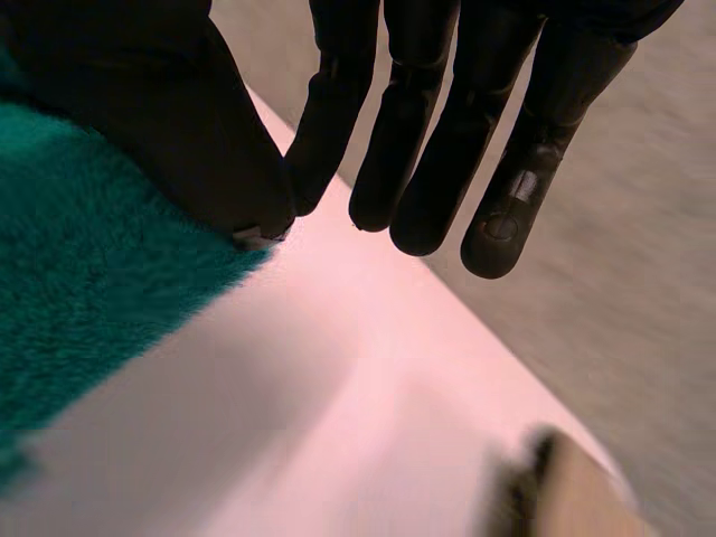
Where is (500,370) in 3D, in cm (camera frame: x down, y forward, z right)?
(11.7, 48.7, 16.2)

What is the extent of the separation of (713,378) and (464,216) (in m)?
0.33

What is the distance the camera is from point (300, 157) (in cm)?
14.4

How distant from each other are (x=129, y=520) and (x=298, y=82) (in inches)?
20.73

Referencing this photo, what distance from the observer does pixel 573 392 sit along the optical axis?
1.789 feet

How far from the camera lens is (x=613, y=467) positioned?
1.737 feet

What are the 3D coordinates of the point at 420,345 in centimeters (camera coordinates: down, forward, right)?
(7.3, 40.0, 6.0)

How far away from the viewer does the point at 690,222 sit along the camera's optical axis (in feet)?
1.49

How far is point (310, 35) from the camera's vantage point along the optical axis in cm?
54.7

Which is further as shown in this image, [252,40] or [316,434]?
[252,40]

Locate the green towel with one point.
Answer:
[78,291]

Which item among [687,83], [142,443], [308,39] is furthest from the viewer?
[308,39]

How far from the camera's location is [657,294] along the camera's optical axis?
1.589 ft

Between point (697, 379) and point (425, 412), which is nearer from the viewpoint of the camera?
point (425, 412)

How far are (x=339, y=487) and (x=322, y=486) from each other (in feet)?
0.04

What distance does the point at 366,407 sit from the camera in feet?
0.95

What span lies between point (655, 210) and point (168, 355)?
1.611 feet

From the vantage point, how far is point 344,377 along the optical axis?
0.967ft
